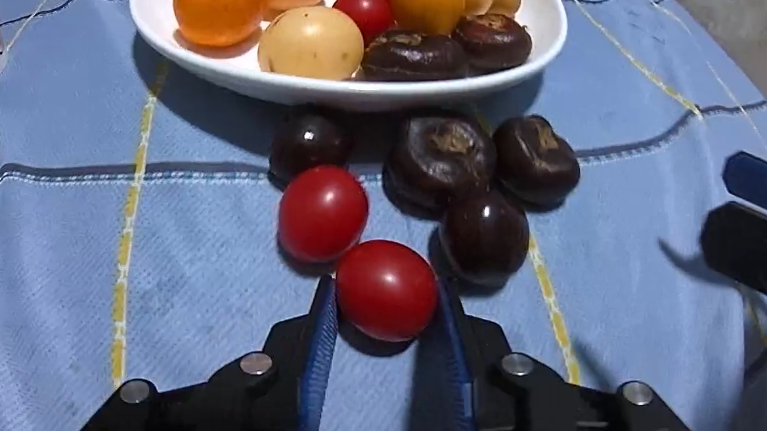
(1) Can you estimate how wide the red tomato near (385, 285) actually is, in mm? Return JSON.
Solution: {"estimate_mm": 29}
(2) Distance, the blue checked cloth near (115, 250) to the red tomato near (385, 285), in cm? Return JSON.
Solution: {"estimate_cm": 10}
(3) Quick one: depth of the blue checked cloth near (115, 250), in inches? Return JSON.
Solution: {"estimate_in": 5}
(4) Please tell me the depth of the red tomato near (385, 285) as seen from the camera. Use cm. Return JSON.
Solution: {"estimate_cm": 11}
